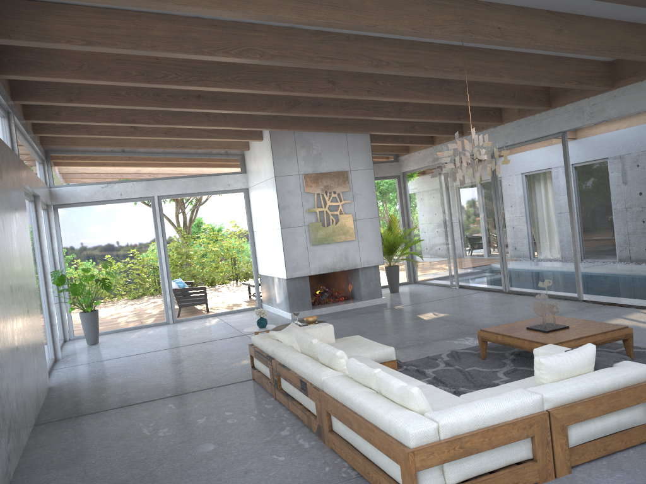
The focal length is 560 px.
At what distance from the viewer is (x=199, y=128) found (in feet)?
30.8

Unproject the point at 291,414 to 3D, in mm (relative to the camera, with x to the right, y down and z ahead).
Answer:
(-286, 1588, 5131)

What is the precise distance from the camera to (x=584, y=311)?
324 inches

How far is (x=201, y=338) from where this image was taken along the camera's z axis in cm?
954

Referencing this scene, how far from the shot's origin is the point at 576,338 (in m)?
5.34

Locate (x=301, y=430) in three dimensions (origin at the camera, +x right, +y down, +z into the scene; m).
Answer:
(-0.18, 1.59, 4.72)

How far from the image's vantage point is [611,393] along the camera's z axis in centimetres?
359

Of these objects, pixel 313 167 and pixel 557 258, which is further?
pixel 313 167

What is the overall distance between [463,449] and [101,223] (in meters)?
9.78

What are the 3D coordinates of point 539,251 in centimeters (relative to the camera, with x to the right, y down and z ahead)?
(378, 16, 979)

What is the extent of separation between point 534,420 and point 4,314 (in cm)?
441

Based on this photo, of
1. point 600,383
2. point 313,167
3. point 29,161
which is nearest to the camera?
point 600,383

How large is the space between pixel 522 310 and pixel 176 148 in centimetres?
720

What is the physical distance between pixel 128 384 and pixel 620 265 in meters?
10.9

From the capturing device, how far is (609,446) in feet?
11.9

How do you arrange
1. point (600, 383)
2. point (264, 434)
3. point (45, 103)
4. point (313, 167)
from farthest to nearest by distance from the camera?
point (313, 167), point (45, 103), point (264, 434), point (600, 383)

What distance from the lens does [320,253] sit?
419 inches

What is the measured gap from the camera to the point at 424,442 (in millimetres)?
3130

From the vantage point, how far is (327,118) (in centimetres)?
1009

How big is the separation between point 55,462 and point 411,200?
403 inches

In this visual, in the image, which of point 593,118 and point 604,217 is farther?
point 604,217

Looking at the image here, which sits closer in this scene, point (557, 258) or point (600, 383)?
point (600, 383)

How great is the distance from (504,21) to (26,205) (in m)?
6.98
